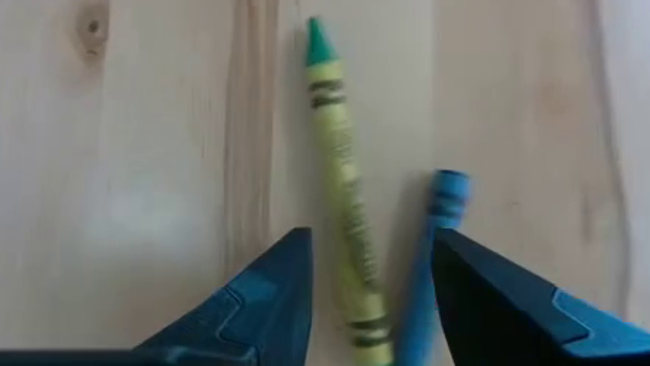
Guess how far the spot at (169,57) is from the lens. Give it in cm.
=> About 12.6 cm.
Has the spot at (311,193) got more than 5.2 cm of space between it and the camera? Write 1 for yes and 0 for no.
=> 1
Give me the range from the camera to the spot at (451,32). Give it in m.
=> About 0.134 m.
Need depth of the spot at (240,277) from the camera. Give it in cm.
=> About 8.0 cm.
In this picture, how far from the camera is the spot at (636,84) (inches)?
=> About 5.4 in.
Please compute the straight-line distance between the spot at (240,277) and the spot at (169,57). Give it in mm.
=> About 72 mm.
